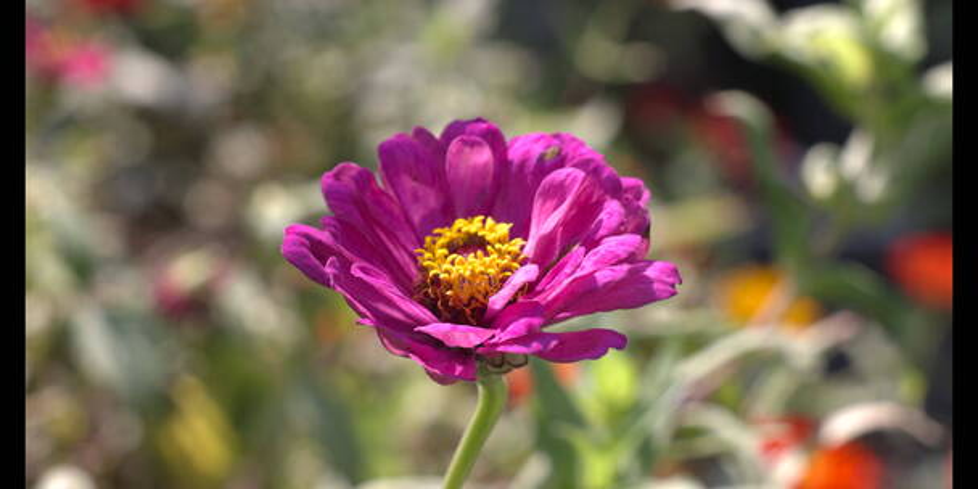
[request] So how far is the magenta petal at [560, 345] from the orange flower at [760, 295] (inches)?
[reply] approx 11.1 inches
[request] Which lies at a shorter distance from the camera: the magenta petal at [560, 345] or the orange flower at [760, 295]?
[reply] Pretty sure it's the magenta petal.
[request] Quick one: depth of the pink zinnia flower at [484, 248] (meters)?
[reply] It's about 0.293 meters away.
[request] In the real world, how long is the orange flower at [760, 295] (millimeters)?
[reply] Best guess, 38 millimeters.
